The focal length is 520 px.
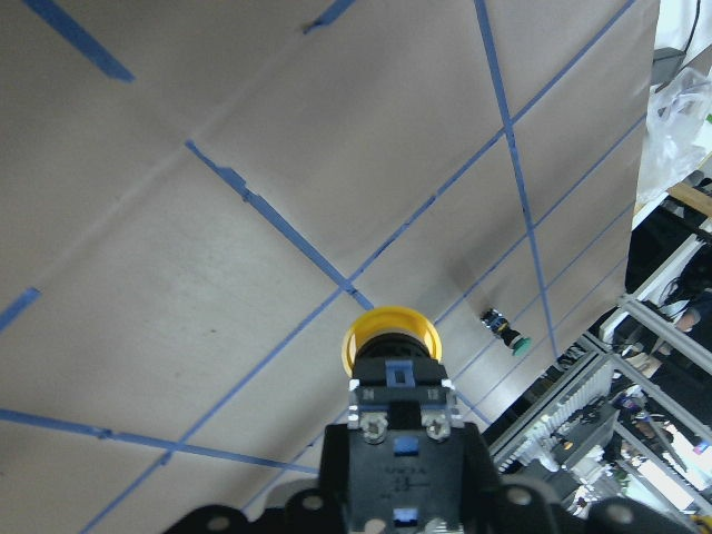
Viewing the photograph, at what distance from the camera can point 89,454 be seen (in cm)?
45.5

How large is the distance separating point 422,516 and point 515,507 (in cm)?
3.8

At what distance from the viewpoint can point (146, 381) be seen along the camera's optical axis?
1.453 feet

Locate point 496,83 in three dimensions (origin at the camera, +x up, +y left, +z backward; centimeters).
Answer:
(17.6, -13.1, -49.1)

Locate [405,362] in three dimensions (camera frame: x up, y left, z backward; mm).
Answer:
(-29, -15, -161)

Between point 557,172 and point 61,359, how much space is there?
0.603 m

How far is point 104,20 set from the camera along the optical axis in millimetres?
262

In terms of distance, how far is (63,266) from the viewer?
1.084ft

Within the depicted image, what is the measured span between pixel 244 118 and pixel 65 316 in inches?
7.19

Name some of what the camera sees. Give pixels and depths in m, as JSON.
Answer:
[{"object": "button", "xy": [391, 317], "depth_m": 0.200}]

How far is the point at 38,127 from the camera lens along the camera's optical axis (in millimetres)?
273

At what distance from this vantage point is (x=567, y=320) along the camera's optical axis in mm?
1173

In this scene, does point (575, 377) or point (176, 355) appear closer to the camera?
point (176, 355)

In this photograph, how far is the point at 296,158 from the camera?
0.394 m

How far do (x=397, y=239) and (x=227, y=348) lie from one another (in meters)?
0.206

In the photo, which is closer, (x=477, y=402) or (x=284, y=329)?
(x=284, y=329)

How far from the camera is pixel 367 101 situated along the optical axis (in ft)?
1.325

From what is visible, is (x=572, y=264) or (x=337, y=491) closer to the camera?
(x=337, y=491)
